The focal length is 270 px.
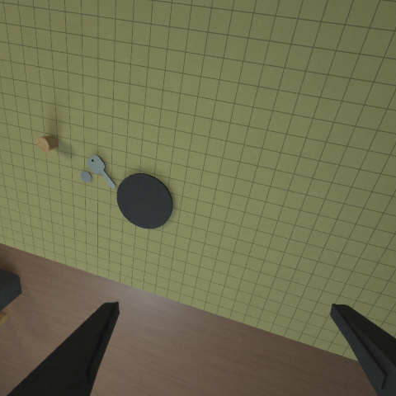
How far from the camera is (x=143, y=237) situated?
0.43 m

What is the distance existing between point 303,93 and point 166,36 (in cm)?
17.0

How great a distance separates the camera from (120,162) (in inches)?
15.17

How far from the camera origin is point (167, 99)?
1.099ft

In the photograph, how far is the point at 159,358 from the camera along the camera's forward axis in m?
1.57

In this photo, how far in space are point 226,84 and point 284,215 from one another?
18.2 centimetres

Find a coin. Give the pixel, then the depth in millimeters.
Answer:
(85,176), 407 millimeters

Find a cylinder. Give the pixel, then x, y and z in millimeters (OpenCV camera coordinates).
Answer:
(47, 143), at (-217, -79, 377)

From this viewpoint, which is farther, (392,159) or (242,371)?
(242,371)

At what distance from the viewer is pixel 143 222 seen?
0.41m

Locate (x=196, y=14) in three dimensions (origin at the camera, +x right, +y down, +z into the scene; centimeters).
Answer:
(-0.2, -20.1, 29.2)

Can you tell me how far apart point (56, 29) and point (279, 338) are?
142.1 cm

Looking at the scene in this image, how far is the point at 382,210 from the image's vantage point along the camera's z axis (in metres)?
0.33

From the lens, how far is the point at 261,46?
0.29 m

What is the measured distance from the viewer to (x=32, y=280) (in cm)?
157.2

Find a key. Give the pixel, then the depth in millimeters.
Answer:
[99,167], 393 millimeters

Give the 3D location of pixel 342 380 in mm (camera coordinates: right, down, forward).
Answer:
(694, 877, 1299)

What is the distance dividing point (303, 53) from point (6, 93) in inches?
16.03

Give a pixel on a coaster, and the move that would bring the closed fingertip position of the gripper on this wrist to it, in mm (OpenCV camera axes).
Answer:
(144,200), offset (-89, -34, 305)
